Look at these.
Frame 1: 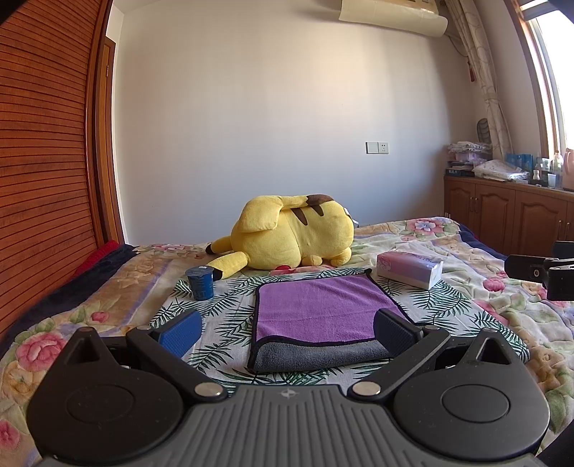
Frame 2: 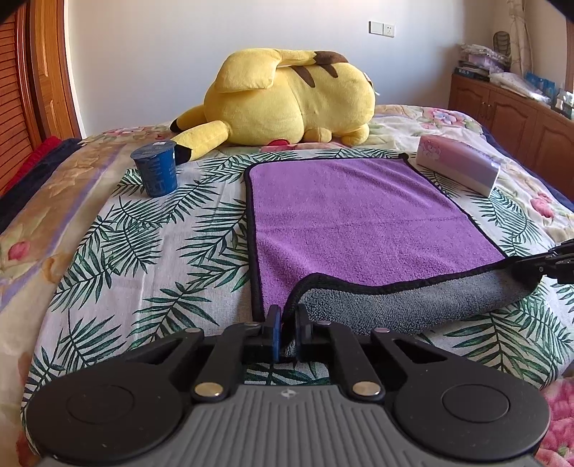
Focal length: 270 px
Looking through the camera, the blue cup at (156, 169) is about 0.320 m away.
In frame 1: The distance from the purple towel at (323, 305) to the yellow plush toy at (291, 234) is 0.324 m.
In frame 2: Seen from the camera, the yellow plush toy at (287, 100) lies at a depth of 0.493 m.
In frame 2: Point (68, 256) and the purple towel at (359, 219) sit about 0.377 m from each other.
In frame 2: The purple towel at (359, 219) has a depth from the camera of 0.291 m.
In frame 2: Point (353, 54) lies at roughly 1.260 m from the camera.
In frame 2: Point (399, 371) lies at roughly 0.067 m from the camera.
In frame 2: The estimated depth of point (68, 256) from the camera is 0.267 m.
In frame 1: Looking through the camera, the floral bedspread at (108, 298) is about 0.571 m away.
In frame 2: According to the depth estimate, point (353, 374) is 0.066 m from the camera.
